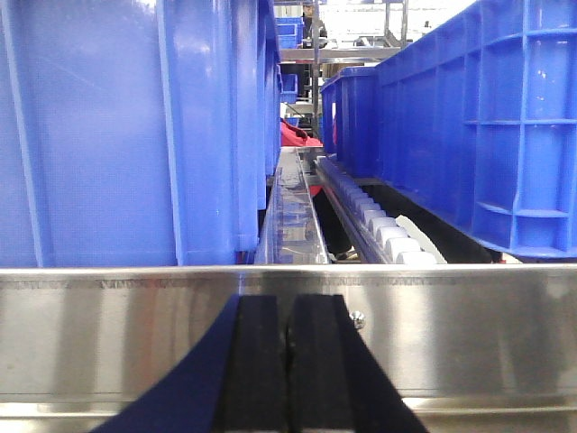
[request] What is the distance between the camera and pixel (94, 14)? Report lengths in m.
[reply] 0.210 metres
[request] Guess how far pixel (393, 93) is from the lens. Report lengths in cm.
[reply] 54.8 centimetres
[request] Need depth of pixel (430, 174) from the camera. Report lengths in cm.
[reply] 41.3 centimetres
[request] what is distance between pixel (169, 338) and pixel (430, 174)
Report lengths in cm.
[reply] 28.9 centimetres
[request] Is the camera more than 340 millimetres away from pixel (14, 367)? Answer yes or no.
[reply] no
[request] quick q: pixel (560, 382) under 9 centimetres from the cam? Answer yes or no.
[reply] no
